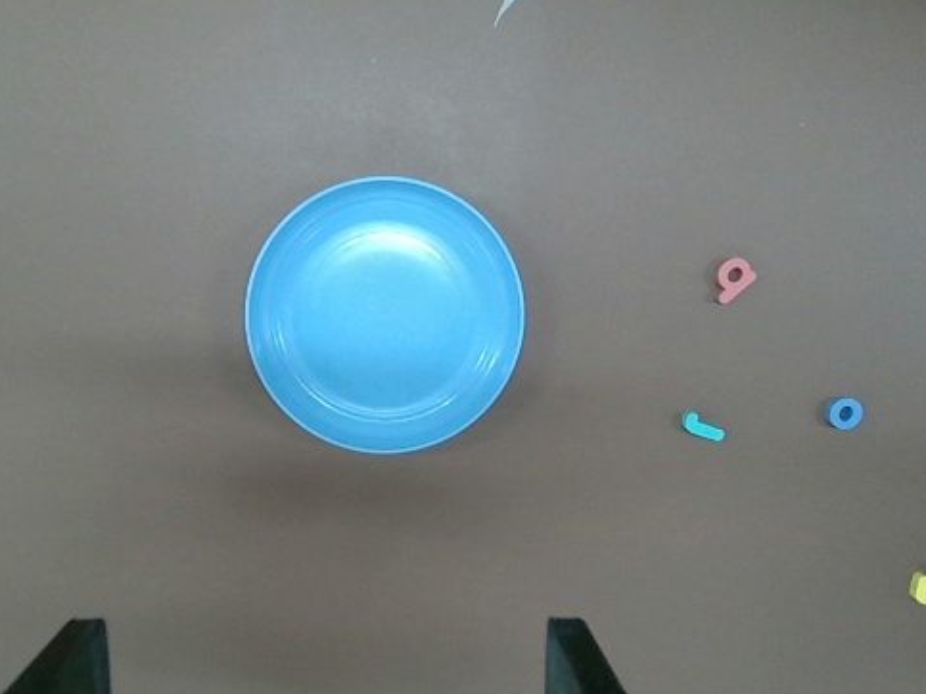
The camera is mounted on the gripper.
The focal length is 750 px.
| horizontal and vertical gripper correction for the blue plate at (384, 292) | 0.6 inches right and 2.9 inches up |
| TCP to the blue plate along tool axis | 15.1 inches |
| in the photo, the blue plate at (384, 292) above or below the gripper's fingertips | above |
